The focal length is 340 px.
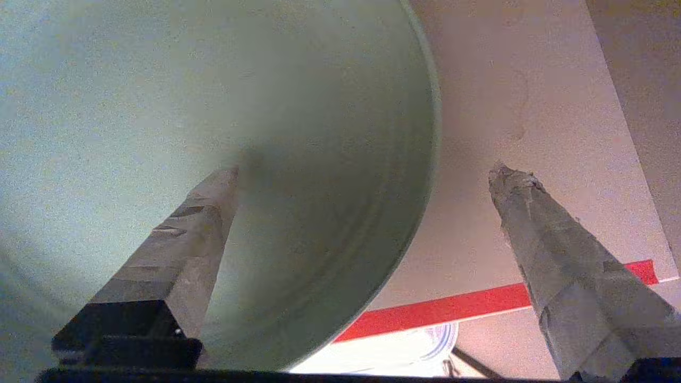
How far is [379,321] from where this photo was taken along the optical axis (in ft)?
0.438

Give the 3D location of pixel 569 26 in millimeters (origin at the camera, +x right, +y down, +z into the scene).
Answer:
(107, -79, 159)

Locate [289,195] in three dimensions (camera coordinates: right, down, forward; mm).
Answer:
(-21, 0, 138)

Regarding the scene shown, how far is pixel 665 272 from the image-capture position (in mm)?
140

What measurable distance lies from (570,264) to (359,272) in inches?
2.51

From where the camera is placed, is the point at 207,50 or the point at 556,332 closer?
the point at 556,332

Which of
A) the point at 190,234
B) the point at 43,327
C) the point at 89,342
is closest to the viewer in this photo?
the point at 89,342

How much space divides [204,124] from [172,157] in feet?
0.061

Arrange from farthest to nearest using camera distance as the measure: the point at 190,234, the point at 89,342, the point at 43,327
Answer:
1. the point at 43,327
2. the point at 190,234
3. the point at 89,342

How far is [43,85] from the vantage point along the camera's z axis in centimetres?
14.0

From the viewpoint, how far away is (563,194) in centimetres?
14.5

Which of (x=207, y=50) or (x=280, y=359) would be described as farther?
(x=207, y=50)

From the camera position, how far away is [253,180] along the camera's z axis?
0.455ft

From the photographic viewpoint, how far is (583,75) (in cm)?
15.4

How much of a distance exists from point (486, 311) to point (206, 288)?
0.106 meters

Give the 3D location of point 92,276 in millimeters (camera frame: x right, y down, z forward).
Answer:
(-95, 31, 129)

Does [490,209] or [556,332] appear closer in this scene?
[556,332]

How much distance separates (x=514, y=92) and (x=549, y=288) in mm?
101

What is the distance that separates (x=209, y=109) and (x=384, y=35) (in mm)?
79

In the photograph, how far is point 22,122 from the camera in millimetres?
137

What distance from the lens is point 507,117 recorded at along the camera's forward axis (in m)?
0.150

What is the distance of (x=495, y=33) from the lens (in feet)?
0.516

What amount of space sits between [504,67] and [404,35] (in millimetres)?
53
